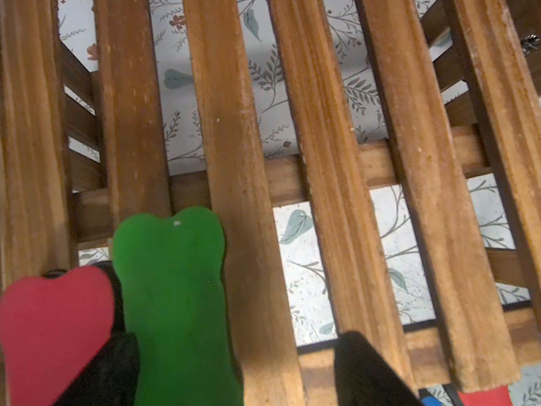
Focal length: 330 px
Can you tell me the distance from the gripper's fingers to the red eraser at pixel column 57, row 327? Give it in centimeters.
5.6 cm.

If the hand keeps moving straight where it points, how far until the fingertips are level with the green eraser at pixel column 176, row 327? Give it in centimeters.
0.8 cm.

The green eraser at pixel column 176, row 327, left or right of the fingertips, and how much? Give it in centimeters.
Left 1.7 cm.

